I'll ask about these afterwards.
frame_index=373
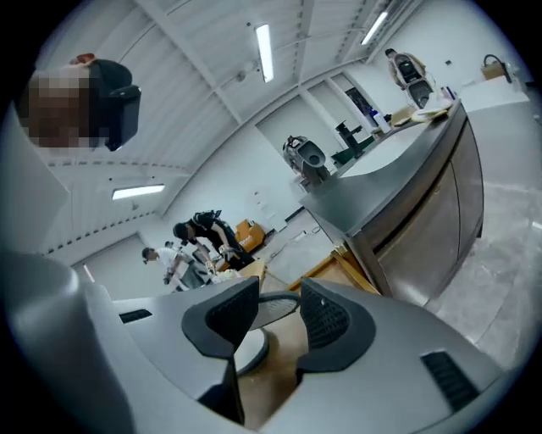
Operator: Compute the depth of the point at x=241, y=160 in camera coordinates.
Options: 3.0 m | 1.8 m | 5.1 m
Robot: 3.0 m
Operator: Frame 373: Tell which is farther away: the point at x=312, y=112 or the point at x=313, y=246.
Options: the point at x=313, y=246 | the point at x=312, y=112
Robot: the point at x=312, y=112
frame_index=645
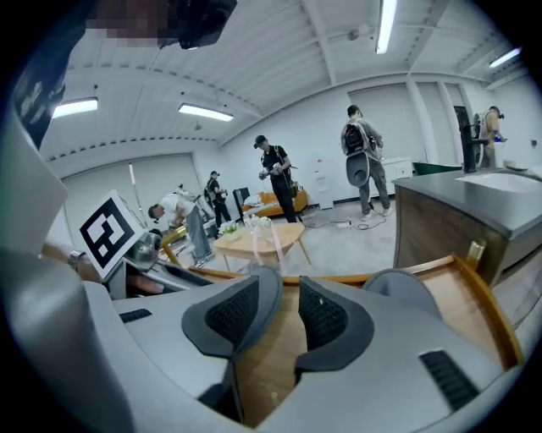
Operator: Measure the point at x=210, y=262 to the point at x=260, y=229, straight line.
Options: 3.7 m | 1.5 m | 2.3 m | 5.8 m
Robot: 1.5 m
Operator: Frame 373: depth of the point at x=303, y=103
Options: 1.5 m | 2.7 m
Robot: 2.7 m
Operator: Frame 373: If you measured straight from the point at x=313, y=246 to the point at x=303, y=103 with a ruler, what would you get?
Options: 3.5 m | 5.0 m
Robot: 3.5 m
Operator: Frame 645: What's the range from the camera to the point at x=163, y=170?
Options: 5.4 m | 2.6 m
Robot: 2.6 m
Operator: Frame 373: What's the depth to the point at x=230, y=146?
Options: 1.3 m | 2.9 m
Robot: 2.9 m
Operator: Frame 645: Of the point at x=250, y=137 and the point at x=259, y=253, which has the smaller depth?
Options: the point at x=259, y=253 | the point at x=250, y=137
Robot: the point at x=259, y=253
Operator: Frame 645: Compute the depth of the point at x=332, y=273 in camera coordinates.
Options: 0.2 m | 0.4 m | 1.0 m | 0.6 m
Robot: 1.0 m
